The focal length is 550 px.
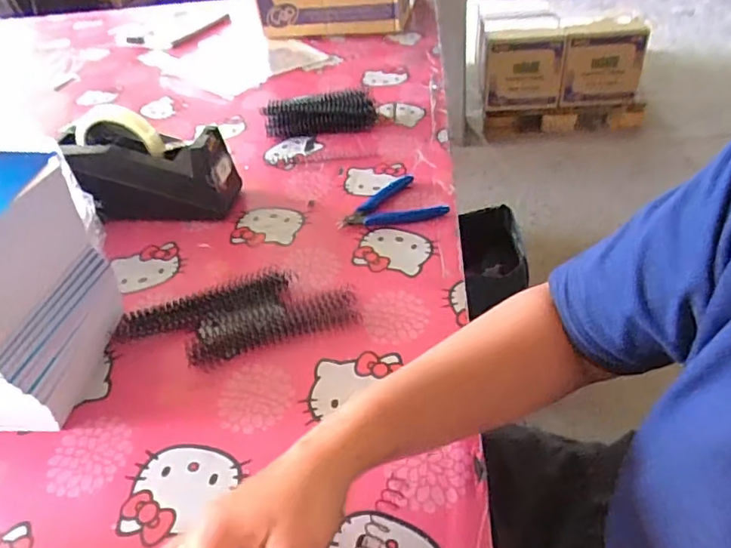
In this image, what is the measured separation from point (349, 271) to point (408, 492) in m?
0.242

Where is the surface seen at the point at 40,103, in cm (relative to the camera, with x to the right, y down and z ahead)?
(-59.5, -31.3, 100.1)

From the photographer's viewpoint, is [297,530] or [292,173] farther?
[292,173]

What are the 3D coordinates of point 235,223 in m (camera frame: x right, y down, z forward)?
(-0.152, -0.060, 0.640)

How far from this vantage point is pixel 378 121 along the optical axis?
0.791 meters

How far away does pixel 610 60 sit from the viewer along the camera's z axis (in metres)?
2.143

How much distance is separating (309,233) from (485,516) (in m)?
0.353

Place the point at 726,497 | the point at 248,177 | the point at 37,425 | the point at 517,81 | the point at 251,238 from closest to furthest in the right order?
the point at 726,497
the point at 37,425
the point at 251,238
the point at 248,177
the point at 517,81

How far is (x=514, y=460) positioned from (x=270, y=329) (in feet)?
0.807

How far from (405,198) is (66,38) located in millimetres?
1028

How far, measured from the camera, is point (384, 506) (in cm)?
37.4

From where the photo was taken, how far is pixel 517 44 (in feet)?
6.974

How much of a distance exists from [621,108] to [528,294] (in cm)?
210.6

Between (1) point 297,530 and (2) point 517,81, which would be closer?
(1) point 297,530

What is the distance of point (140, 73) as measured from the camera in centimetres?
103.0

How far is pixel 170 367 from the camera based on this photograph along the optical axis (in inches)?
18.92

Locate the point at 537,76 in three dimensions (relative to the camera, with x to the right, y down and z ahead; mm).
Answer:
(683, -786, 2175)

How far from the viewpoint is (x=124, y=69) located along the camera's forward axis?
1056 millimetres

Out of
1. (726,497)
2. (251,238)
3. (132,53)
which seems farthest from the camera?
(132,53)

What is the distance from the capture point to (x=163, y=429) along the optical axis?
0.435 m

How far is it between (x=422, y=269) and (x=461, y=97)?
7.193ft

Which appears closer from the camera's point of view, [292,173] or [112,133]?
[112,133]

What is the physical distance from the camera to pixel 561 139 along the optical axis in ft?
7.284
